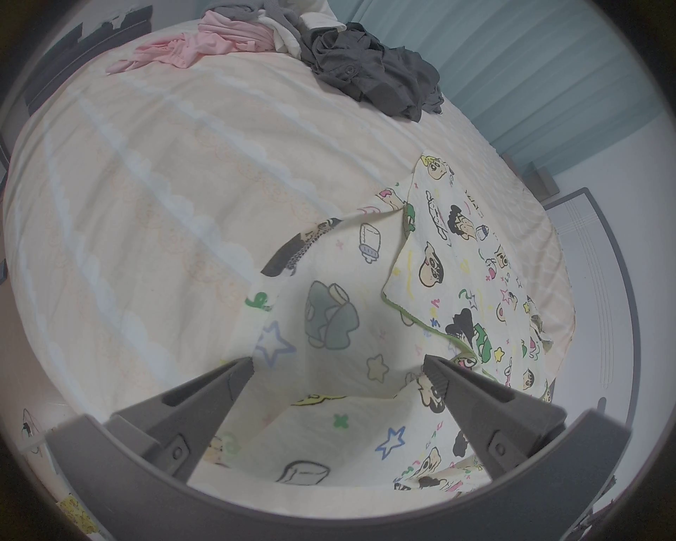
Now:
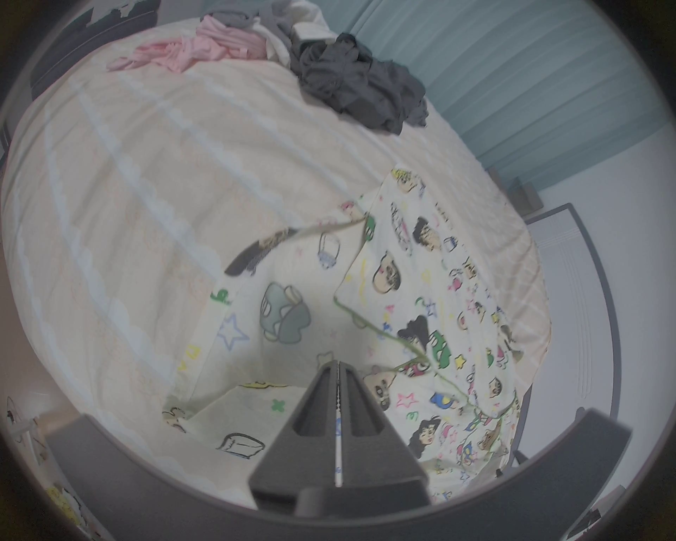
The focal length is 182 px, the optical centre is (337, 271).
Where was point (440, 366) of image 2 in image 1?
[483, 360]
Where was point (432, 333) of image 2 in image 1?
[474, 326]
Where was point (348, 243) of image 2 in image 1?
[389, 235]
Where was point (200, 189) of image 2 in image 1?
[222, 181]
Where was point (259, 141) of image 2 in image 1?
[282, 128]
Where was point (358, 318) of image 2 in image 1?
[407, 315]
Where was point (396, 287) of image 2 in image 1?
[440, 280]
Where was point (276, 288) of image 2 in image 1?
[320, 287]
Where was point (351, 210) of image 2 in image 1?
[390, 198]
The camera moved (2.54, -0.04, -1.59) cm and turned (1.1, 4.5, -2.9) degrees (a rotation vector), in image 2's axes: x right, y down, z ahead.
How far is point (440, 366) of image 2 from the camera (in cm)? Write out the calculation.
In image 1: (483, 360)
Lens distortion: too large to triangulate
Depth by eye: about 19.3 cm
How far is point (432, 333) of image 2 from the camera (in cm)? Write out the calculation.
In image 1: (474, 326)
Lens distortion: too large to triangulate
Depth by eye: about 20.7 cm
